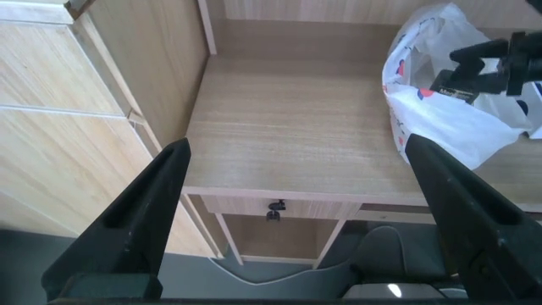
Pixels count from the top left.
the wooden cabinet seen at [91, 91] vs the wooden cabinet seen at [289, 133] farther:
The wooden cabinet seen at [289, 133].
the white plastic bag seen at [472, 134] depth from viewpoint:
16 inches.
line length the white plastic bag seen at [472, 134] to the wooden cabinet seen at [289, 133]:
11 inches.
